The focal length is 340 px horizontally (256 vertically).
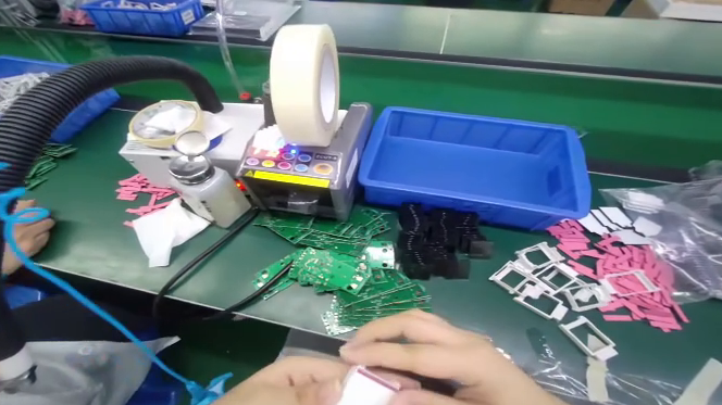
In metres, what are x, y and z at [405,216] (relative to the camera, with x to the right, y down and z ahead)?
(0.052, 0.021, 0.427)

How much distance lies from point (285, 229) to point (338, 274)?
0.096 m

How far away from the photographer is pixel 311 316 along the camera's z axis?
35.9 cm

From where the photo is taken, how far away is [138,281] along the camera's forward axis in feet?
1.223

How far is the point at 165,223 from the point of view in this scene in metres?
0.404

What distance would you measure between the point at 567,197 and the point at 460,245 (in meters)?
0.141

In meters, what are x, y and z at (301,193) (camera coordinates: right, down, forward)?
(-0.063, -0.013, 0.350)

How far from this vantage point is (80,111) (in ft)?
1.711

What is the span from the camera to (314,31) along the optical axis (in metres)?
0.248

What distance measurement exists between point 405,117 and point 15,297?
863 millimetres

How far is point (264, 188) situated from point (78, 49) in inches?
44.62

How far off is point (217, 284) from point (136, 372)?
38.8 cm

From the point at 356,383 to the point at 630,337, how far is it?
12.64 inches

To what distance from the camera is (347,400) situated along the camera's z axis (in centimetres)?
19.7

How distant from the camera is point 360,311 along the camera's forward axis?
350 millimetres

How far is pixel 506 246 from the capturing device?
0.431 meters

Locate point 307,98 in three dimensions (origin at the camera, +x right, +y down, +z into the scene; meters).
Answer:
(-0.041, -0.104, 0.246)

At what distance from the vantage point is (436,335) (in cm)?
22.3
